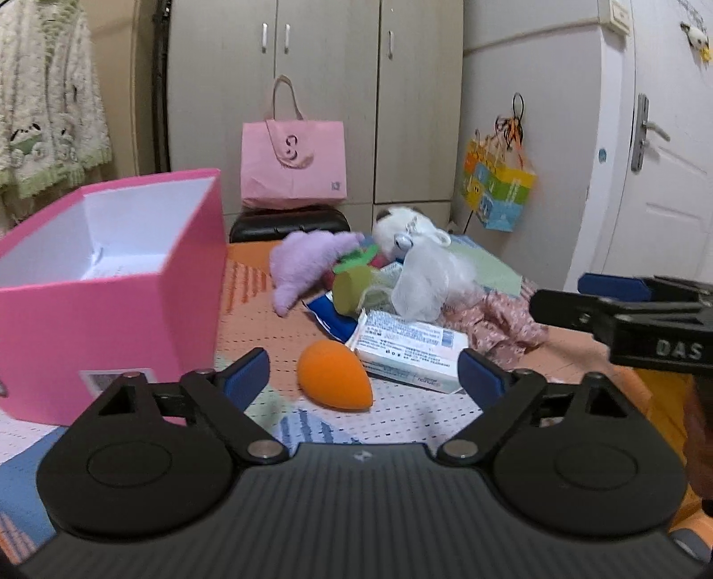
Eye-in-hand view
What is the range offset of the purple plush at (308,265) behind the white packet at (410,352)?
8.4 centimetres
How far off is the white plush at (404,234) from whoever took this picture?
33.0 centimetres
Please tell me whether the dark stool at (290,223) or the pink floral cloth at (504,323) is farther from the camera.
the dark stool
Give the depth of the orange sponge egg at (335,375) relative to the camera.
19.6 centimetres
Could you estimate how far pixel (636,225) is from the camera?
69.4 centimetres
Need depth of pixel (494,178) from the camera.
83.7 centimetres
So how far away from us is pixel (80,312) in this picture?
11.7 centimetres
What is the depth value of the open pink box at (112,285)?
11.7 centimetres
